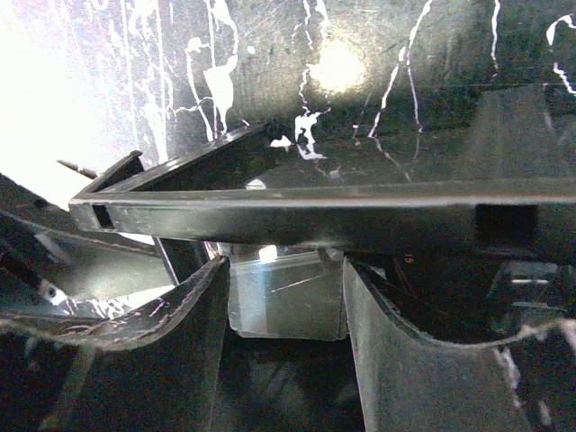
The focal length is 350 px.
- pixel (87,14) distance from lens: 166 mm.
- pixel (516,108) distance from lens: 91 mm.
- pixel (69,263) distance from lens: 171 mm.
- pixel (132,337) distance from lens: 66 mm.
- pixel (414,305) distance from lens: 92 mm.
